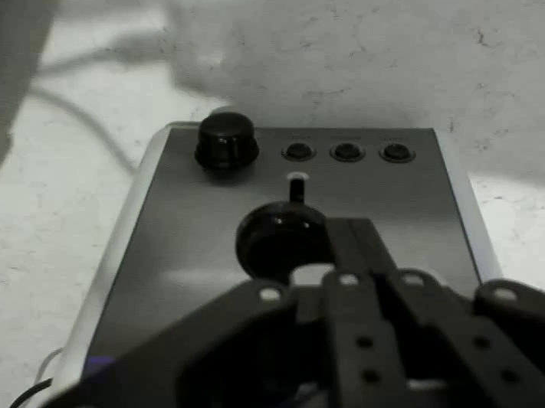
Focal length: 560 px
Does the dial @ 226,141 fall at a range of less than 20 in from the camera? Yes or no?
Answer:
yes
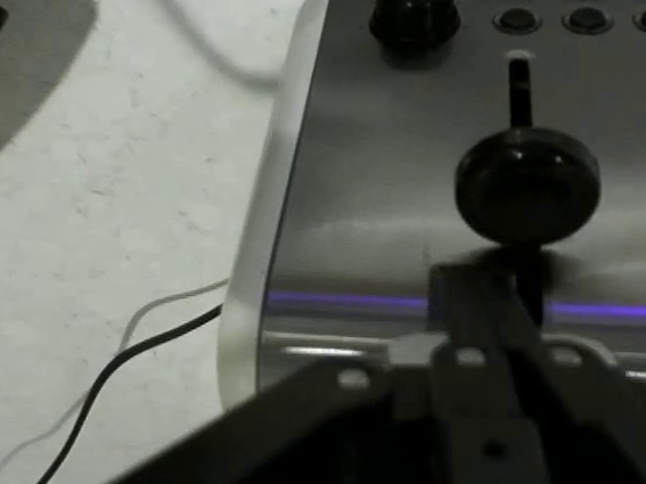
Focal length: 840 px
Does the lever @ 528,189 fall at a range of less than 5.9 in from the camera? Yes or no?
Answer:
no
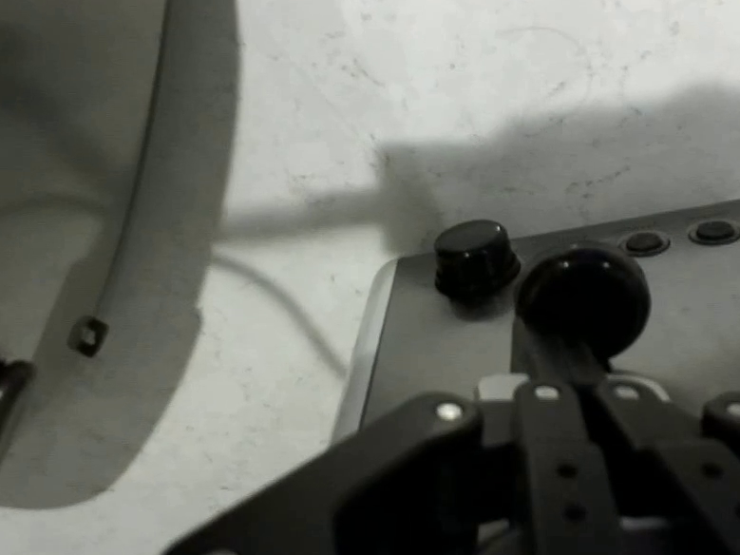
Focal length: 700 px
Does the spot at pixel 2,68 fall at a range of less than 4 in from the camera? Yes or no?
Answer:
no
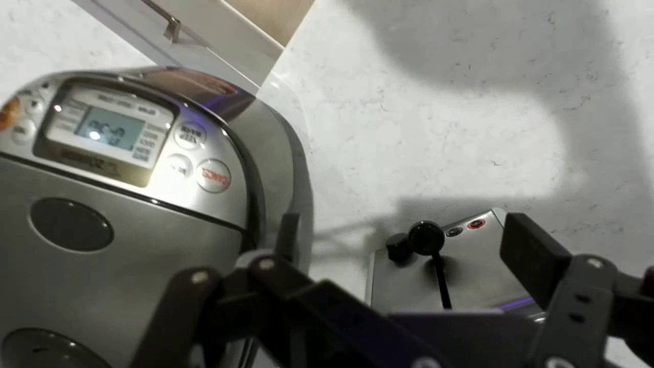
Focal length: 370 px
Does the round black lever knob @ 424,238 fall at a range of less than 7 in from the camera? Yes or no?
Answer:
no
